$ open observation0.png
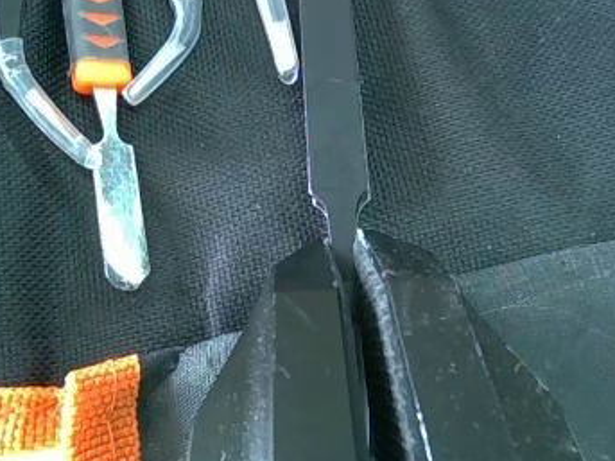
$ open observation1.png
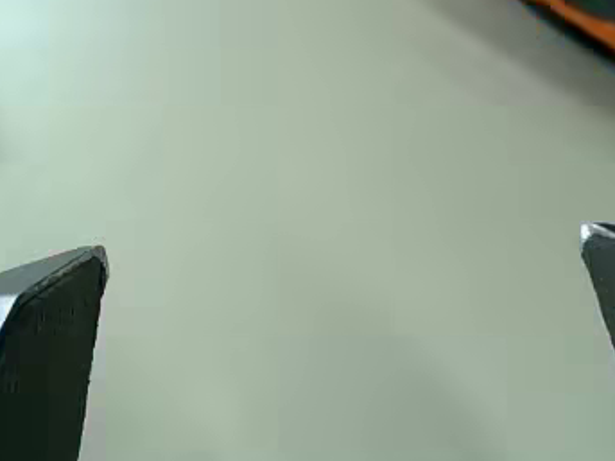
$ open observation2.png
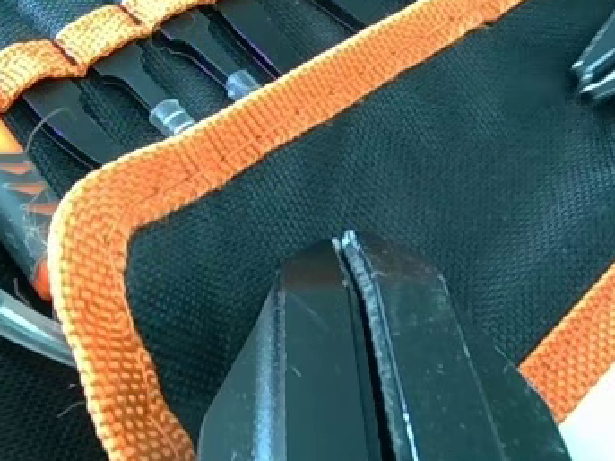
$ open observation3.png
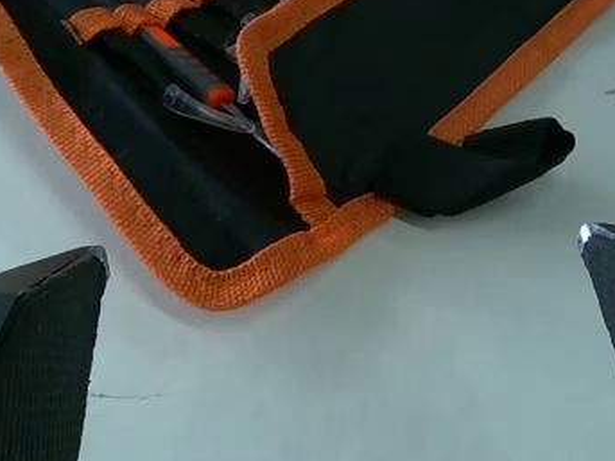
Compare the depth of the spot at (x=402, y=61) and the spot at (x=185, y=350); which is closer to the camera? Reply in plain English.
Between the spot at (x=402, y=61) and the spot at (x=185, y=350), the one closer to the camera is the spot at (x=185, y=350).
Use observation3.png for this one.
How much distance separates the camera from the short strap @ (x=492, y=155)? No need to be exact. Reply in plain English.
The camera sees the short strap @ (x=492, y=155) at a depth of 18 centimeters.
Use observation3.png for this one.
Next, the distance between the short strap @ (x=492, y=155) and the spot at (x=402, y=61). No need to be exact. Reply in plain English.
Measured in 3D, the distance from the short strap @ (x=492, y=155) to the spot at (x=402, y=61) is 4 centimeters.
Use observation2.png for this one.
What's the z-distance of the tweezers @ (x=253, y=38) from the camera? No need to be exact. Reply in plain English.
The camera sees the tweezers @ (x=253, y=38) at a depth of 12 centimeters.
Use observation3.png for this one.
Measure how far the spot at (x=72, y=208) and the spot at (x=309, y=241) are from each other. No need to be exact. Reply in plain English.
The segment joining the spot at (x=72, y=208) and the spot at (x=309, y=241) has a length of 6 centimeters.
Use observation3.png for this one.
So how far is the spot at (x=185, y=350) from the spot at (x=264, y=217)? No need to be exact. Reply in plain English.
The direct distance between the spot at (x=185, y=350) and the spot at (x=264, y=217) works out to 4 centimeters.
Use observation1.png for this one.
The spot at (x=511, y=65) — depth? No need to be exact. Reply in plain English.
The spot at (x=511, y=65) appears at a camera distance of 21 centimeters.
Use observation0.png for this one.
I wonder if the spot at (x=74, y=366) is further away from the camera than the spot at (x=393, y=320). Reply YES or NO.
YES
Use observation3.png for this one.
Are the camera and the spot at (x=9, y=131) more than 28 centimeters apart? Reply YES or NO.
NO
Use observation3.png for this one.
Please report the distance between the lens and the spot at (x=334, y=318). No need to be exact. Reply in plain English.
In camera coordinates, the spot at (x=334, y=318) has a depth of 17 centimeters.
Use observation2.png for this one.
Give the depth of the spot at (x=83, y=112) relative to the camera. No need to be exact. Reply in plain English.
From where the picture was taken, the spot at (x=83, y=112) is about 11 centimeters away.
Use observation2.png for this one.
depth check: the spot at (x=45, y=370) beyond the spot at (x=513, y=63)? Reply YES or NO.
NO
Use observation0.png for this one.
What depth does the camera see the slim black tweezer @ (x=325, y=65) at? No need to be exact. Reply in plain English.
By my estimate, the slim black tweezer @ (x=325, y=65) is 11 centimeters from the camera.
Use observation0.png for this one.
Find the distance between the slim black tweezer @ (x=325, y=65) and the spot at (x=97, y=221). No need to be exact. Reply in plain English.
The segment joining the slim black tweezer @ (x=325, y=65) and the spot at (x=97, y=221) has a length of 4 centimeters.
